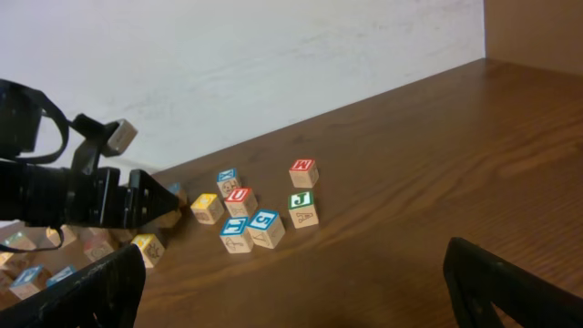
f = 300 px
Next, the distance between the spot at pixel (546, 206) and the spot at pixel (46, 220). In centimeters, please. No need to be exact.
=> Approx. 50 centimeters.
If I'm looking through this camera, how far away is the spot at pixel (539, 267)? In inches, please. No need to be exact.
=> Approx. 9 inches.
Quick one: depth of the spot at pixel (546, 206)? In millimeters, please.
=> Approx. 283 millimeters.
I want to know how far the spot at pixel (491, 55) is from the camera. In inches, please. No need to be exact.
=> Approx. 25 inches.
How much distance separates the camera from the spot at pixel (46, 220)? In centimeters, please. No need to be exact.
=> Approx. 30 centimeters.
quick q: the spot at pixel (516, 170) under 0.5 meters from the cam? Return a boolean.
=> True
